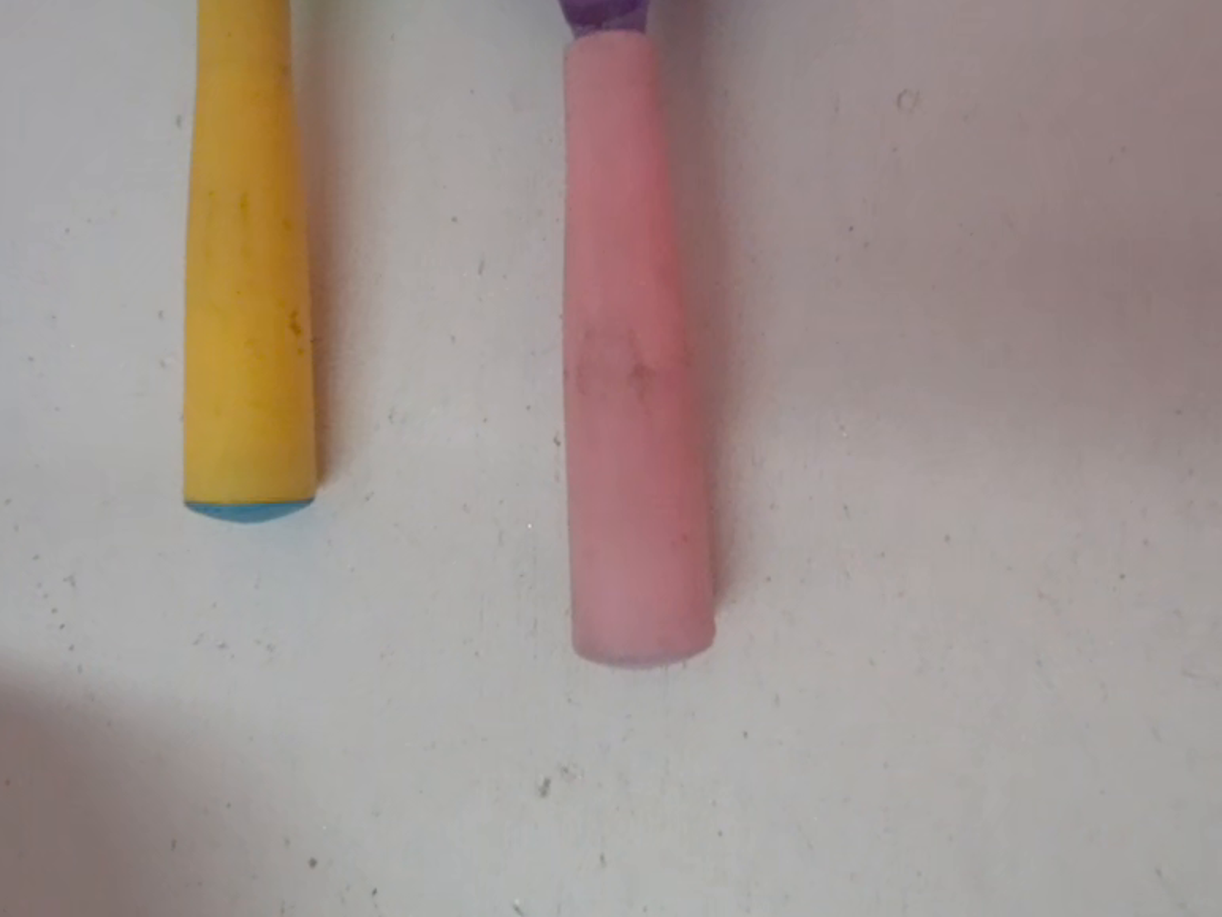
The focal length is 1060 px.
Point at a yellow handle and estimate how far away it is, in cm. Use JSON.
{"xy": [244, 222], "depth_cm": 20.8}
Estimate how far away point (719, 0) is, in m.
0.208
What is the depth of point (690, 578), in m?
0.180
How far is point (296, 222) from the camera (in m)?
0.213
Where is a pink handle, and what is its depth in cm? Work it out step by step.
Position in the image: (640, 338)
Opposite edges: (564, 351), (695, 346)
Apparent size = √((695 − 564)² + (351 − 346)²) = 131 px
Real size ≈ 2.3 cm
Depth = focal length × real size / apparent size = 1060 × 2.3 / 131 = 18.6 cm
